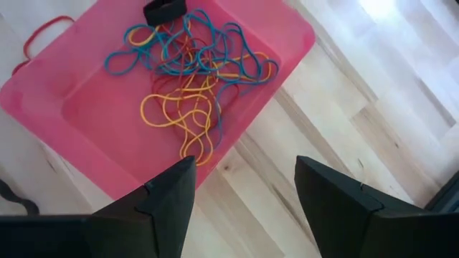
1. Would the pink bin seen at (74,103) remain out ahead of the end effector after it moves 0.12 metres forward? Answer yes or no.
Yes.
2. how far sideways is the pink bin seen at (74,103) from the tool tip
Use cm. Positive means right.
-18.7
